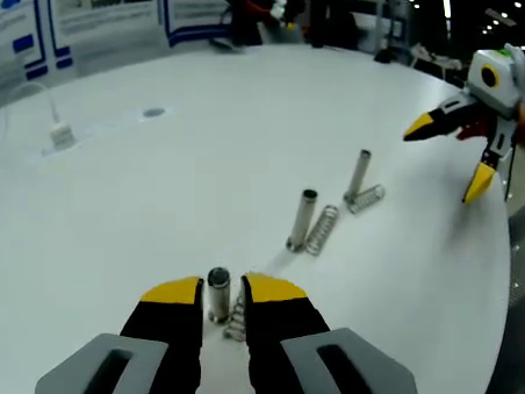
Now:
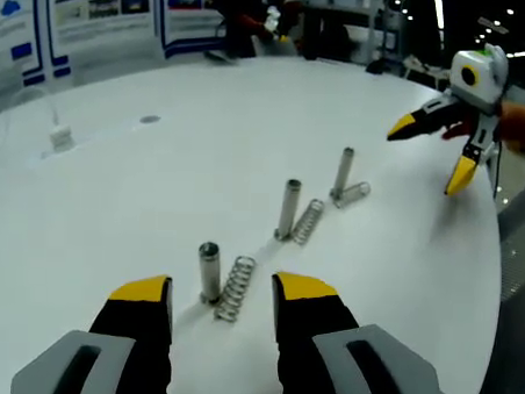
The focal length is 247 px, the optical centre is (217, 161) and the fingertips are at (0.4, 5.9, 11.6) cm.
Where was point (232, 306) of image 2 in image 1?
[241, 323]
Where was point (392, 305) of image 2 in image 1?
[401, 315]
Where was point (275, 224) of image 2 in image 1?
[288, 234]
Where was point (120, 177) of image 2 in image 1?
[123, 177]
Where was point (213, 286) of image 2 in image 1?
[222, 305]
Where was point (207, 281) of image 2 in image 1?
[216, 301]
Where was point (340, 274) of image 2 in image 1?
[351, 286]
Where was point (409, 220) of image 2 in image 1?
[423, 225]
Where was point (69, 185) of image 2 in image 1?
[70, 187]
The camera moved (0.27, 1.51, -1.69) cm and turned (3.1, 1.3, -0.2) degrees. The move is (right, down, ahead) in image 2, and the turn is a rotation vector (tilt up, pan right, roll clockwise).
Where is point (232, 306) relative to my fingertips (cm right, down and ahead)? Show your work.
Same point in image 1: (241, 323)
Lens distortion: too large to triangulate
Depth ≈ 14.9 cm
Right of the camera ≈ 1.0 cm
Down from the camera ≈ 10.0 cm
Offset = (right, down, depth) − fingertips = (1.0, 10.0, 14.9) − (0.4, 5.9, 11.6) = (0.6, 4.1, 3.3) cm
If I closed now, would that point be between the fingertips? no
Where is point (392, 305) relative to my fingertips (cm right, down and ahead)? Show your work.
Same point in image 1: (401, 315)
Lens distortion: too large to triangulate
Depth ≈ 13.1 cm
Right of the camera ≈ 13.5 cm
Down from the camera ≈ 11.1 cm
Offset = (right, down, depth) − fingertips = (13.5, 11.1, 13.1) − (0.4, 5.9, 11.6) = (13.1, 5.2, 1.5) cm
If I closed now, would that point be between the fingertips? no
